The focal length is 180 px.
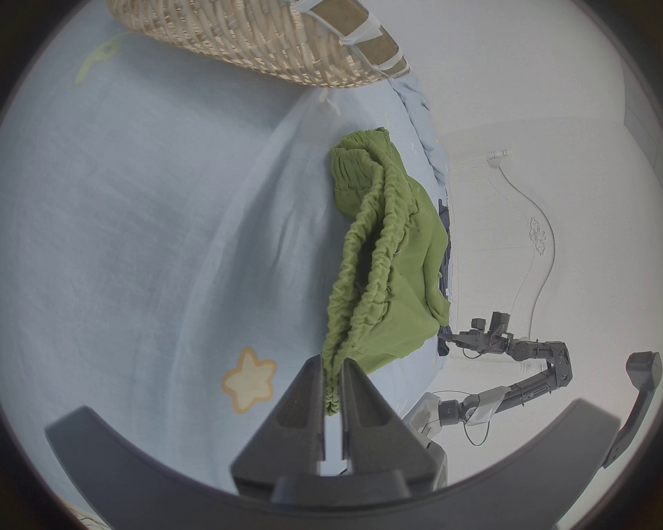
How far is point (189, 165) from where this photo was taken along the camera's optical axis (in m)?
0.064

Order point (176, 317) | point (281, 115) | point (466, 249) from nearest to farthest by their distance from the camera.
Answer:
point (176, 317) → point (281, 115) → point (466, 249)

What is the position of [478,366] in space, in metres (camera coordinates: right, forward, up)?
(0.751, 0.677, -0.516)

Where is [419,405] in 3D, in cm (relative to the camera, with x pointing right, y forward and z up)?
(26.1, 41.5, -42.0)

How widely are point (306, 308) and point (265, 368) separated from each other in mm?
46

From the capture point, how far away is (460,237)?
0.957m

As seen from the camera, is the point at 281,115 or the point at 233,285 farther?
the point at 281,115

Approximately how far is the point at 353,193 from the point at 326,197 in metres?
0.022

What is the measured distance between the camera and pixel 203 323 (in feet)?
0.226

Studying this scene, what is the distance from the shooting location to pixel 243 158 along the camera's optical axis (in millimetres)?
86

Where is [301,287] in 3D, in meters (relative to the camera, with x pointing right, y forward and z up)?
(-0.020, 0.116, -0.014)

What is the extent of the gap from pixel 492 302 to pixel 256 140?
1.139 meters

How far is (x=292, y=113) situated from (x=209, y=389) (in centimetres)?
18.7

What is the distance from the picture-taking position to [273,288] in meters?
0.101

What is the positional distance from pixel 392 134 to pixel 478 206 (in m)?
1.037

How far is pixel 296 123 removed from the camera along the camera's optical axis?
11.5cm

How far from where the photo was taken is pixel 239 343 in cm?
8.2

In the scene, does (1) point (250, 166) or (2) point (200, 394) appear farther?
(1) point (250, 166)

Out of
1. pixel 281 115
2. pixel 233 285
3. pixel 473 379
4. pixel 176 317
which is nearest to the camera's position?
pixel 176 317

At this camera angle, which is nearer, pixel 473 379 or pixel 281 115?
pixel 281 115

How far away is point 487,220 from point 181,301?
1.324m

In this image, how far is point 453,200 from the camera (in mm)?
1049

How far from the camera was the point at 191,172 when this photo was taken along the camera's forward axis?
2.58 inches
